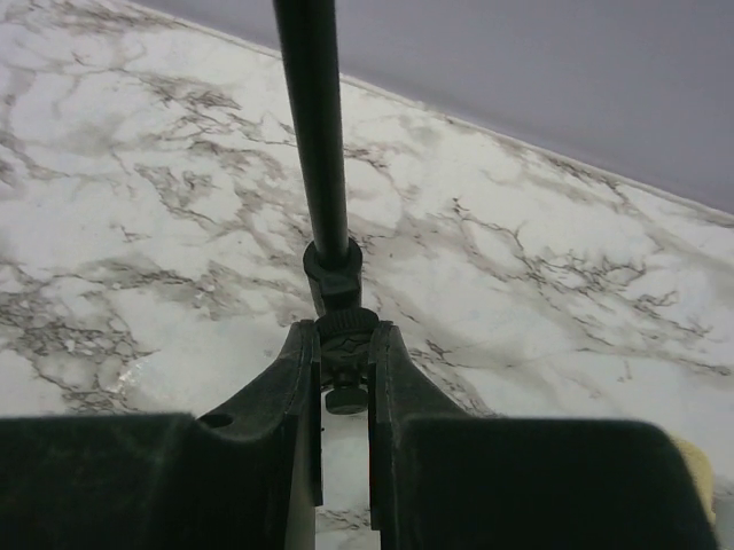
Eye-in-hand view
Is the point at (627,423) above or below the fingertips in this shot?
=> below
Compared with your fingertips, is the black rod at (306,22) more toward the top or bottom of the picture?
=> top
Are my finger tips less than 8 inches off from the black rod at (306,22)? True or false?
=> true
